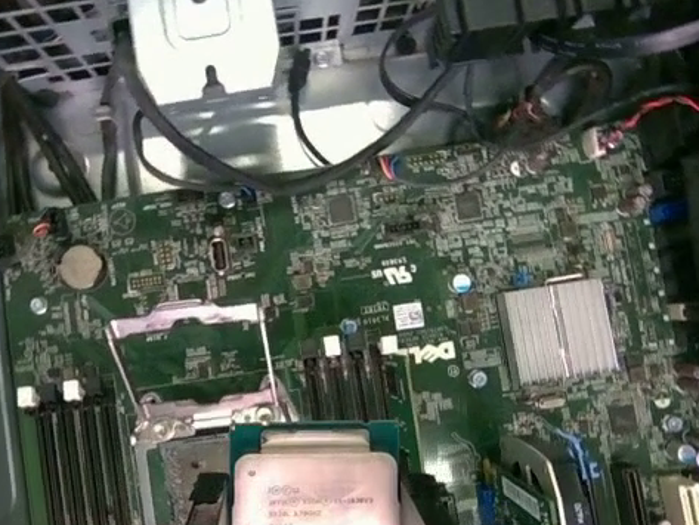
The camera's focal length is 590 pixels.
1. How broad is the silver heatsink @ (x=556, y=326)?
1.8 in
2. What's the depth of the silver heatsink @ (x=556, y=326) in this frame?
10.0 in
